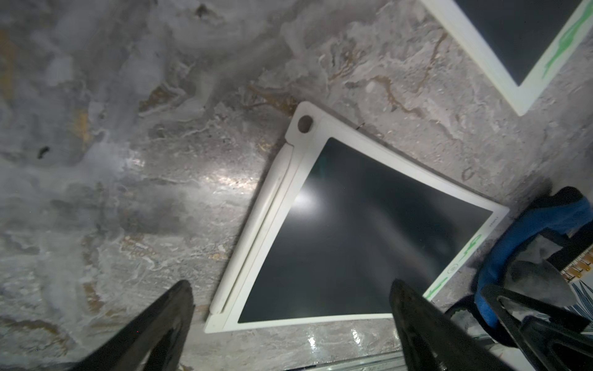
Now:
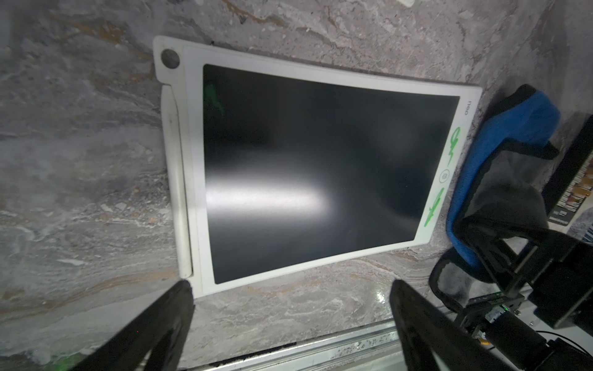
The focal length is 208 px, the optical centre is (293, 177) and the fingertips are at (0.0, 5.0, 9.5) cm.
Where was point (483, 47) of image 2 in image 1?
[553, 151]
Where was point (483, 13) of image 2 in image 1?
[564, 125]
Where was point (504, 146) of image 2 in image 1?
[542, 232]
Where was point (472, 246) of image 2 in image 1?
[494, 306]
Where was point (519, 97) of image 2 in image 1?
[565, 197]
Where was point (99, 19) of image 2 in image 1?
[286, 94]
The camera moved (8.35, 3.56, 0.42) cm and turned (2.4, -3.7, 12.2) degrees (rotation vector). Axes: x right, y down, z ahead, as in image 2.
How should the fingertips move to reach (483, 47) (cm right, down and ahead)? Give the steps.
Same point in image 1: (553, 151)
Lens distortion: small
With the camera's turn undone = (553, 151) rotated by (-2.4, 3.7, -12.2) degrees = (576, 98)
Disparity in x = 576 - 483 = 93 px
Pixels from centre = 576 - 293 = 283 px
Depth = (focal length · move right - pixels from centre · move ahead) / disparity = (208 · 8.35 - 283 · 0.42) / 93 = (1736.8 - 118.86) / 93 = 1617.94 / 93 = 17.4 cm
Right of the camera ≈ 16.0 cm
Down from the camera ≈ -10.2 cm
From the fingertips = (right, down, depth) - fingertips = (16.0, -10.2, 17.4) - (0.0, 5.0, 9.5) = (16.0, -15.2, 7.9) cm
Would closing now pinch that exact spot? no
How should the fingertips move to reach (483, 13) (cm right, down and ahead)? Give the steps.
Same point in image 1: (564, 125)
Lens distortion: small
With the camera's turn undone = (564, 125) rotated by (-2.4, 3.7, -12.2) degrees = (580, 68)
Disparity in x = 580 - 483 = 97 px
Pixels from centre = 580 - 293 = 287 px
Depth = (focal length · move right - pixels from centre · move ahead) / disparity = (208 · 8.35 - 287 · 0.42) / 97 = (1736.8 - 120.54) / 97 = 1616.26 / 97 = 16.7 cm
Right of the camera ≈ 15.4 cm
Down from the camera ≈ -12.4 cm
From the fingertips = (right, down, depth) - fingertips = (15.4, -12.4, 16.7) - (0.0, 5.0, 9.5) = (15.4, -17.4, 7.2) cm
Would closing now pinch that exact spot? no
